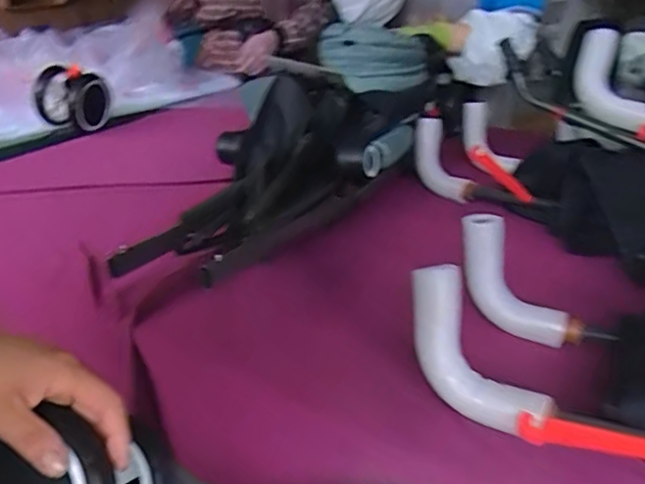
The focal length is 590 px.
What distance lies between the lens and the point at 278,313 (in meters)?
0.76

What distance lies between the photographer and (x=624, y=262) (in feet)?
2.94

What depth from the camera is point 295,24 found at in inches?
62.90

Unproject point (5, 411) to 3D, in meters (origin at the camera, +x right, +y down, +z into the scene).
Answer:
(-0.199, 0.107, 0.368)

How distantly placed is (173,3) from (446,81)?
995 millimetres

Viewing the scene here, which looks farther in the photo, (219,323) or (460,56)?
(460,56)

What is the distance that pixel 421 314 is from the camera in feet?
1.94

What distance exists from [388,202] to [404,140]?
0.378 feet

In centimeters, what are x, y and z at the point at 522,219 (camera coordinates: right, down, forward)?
(34.3, -3.8, 100.2)

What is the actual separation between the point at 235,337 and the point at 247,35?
1.12 meters

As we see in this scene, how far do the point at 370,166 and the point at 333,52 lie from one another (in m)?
0.27

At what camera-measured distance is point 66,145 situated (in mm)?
1231

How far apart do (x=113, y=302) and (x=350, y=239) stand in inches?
14.65

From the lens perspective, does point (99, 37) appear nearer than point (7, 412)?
No

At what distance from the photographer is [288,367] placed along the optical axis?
68.2 cm

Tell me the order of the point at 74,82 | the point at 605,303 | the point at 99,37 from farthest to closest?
the point at 99,37
the point at 74,82
the point at 605,303

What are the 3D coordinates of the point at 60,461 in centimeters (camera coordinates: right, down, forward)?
(-16.6, 14.0, 37.2)

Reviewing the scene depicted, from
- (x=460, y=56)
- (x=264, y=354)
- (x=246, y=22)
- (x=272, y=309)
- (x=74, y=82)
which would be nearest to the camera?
(x=264, y=354)

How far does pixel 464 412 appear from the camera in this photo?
592mm

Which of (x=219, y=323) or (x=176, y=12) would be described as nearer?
(x=219, y=323)

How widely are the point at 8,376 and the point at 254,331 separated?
0.36m

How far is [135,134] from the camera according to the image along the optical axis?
1.29 m

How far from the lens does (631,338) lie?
683mm
